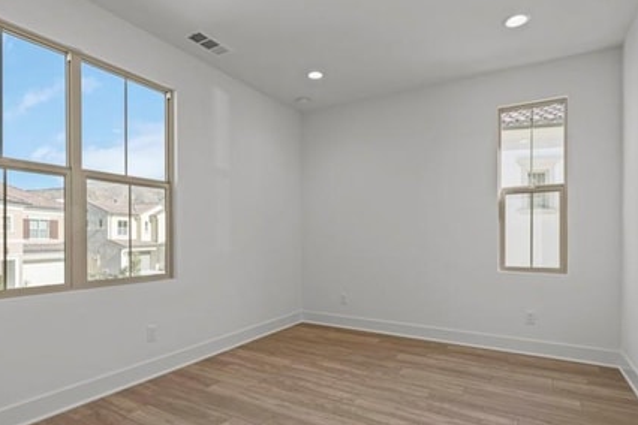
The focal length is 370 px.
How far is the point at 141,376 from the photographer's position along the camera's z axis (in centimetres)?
273

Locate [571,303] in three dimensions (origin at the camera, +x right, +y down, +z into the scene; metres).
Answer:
(2.30, 0.85, 3.41)

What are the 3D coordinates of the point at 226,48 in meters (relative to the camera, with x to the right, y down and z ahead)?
(-0.83, -1.43, 3.35)

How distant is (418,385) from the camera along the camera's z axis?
2.74m

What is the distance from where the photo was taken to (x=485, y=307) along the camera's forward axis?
147 inches

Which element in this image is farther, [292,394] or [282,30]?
[282,30]

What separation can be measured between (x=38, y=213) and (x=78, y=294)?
23.3 inches

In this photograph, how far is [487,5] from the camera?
2.80 metres

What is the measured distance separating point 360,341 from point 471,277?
1342 mm

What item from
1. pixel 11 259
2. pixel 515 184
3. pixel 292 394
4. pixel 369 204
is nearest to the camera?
pixel 11 259

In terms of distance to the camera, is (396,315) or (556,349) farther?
(396,315)

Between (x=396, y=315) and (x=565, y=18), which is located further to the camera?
(x=396, y=315)

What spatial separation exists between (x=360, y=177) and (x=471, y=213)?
4.39ft

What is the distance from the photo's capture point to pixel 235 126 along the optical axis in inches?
155

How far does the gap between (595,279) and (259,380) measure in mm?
3071

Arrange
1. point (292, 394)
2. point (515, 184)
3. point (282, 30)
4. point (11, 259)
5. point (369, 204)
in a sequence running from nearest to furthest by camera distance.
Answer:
1. point (11, 259)
2. point (292, 394)
3. point (282, 30)
4. point (515, 184)
5. point (369, 204)

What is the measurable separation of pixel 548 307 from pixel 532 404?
52.2 inches

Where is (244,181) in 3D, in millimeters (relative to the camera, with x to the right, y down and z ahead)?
(-822, -315, 4015)

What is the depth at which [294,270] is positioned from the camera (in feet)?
15.5

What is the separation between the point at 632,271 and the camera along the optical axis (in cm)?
287

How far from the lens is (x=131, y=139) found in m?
2.96

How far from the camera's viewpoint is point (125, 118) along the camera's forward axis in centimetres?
293

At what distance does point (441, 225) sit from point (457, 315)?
97 cm
